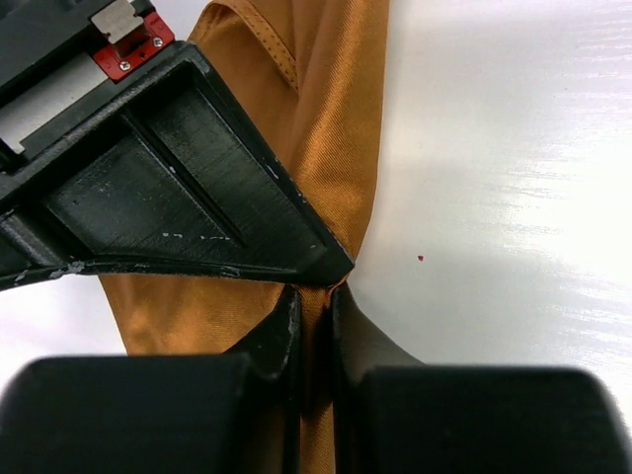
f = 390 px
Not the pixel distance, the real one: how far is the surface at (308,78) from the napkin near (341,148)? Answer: 2.8 cm
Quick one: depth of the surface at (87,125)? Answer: 9.1 cm
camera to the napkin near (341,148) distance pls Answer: 13.4 cm
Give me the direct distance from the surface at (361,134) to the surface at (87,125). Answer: 8.5 cm
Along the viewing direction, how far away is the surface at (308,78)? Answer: 13.7 cm
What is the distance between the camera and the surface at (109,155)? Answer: 10.0 cm
